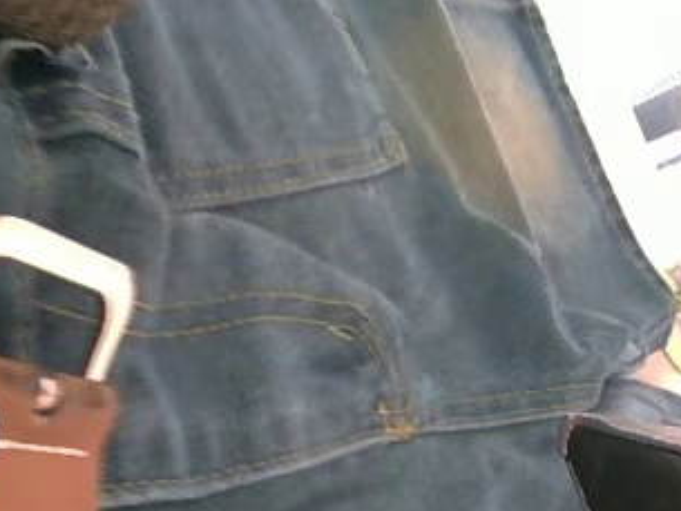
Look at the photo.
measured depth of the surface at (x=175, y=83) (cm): 22.3
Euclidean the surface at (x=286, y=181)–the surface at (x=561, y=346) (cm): 13.7
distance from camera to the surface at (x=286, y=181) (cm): 24.7
